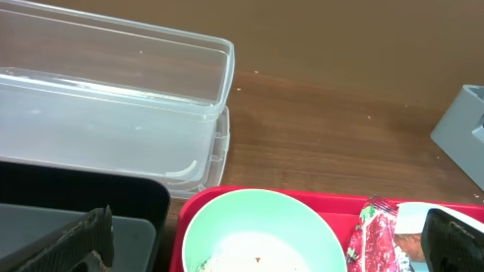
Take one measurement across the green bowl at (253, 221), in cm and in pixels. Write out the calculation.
Real span ≈ 11.7 cm
Opposite edges: (184, 237), (338, 239)
Apparent span = √((338 - 184)² + (239 - 237)²) = 154 px
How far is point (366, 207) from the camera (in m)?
0.263
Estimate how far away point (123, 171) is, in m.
0.316
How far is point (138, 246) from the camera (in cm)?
25.9
